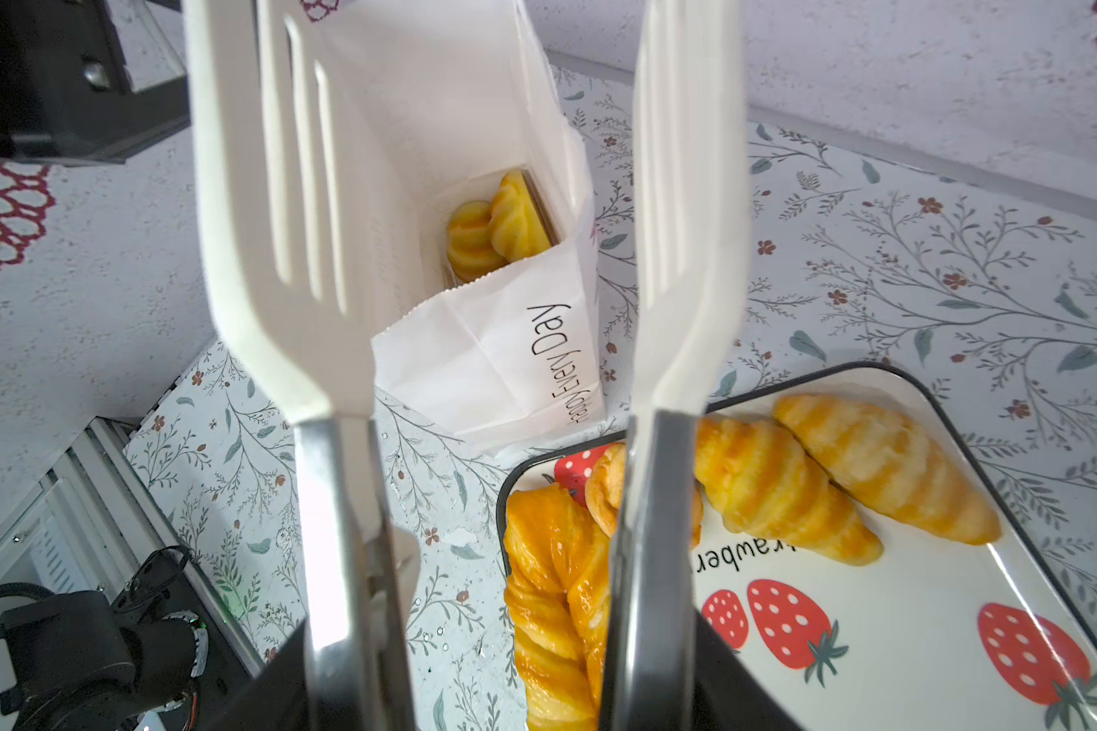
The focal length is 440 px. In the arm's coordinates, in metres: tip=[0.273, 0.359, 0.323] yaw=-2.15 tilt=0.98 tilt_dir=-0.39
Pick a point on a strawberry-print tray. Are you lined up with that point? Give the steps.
Strawberry-print tray: pixel (961, 643)
Going straight down, the gripper lands at: (601, 577)
Offset right in the image ≈ 0.229 m
Offset up in the image ≈ -0.036 m
Image right, in the arm's axes = (cos(yaw), sin(yaw)) = (cos(-2.15), sin(-2.15)) = (-0.547, -0.837)
Image up, in the arm's axes = (-sin(yaw), cos(yaw)) = (0.837, -0.547)
Move = offset right × image right + offset up × image up = 0.229 × (-0.547, -0.837) + (-0.036) × (0.837, -0.547) = (-0.155, -0.172) m
Goal = tip + move = (0.273, 0.359) + (-0.155, -0.172) = (0.118, 0.187) m
Distance to move = √((-0.155)² + (-0.172)²) = 0.232 m
Lined up (within 0.02 m)? 0.232 ≥ 0.02, so no
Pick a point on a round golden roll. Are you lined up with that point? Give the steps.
Round golden roll: pixel (771, 492)
Going straight down, the gripper lands at: (601, 577)
Offset right in the image ≈ 0.124 m
Offset up in the image ≈ 0.049 m
Image right, in the arm's axes = (cos(yaw), sin(yaw)) = (cos(-2.15), sin(-2.15)) = (-0.547, -0.837)
Image up, in the arm's axes = (-sin(yaw), cos(yaw)) = (0.837, -0.547)
Move = offset right × image right + offset up × image up = 0.124 × (-0.547, -0.837) + 0.049 × (0.837, -0.547) = (-0.027, -0.131) m
Goal = tip + move = (0.273, 0.359) + (-0.027, -0.131) = (0.246, 0.228) m
Distance to move = √((-0.027)² + (-0.131)²) = 0.134 m
Lined up (within 0.02 m)? 0.134 ≥ 0.02, so no
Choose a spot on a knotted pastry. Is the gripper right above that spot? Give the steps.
Knotted pastry: pixel (879, 453)
Going straight down, the gripper lands at: (601, 577)
Offset right in the image ≈ 0.199 m
Offset up in the image ≈ 0.070 m
Image right, in the arm's axes = (cos(yaw), sin(yaw)) = (cos(-2.15), sin(-2.15)) = (-0.547, -0.837)
Image up, in the arm's axes = (-sin(yaw), cos(yaw)) = (0.837, -0.547)
Move = offset right × image right + offset up × image up = 0.199 × (-0.547, -0.837) + 0.070 × (0.837, -0.547) = (-0.050, -0.205) m
Goal = tip + move = (0.273, 0.359) + (-0.050, -0.205) = (0.223, 0.154) m
Distance to move = √((-0.050)² + (-0.205)²) = 0.211 m
Lined up (within 0.02 m)? 0.211 ≥ 0.02, so no
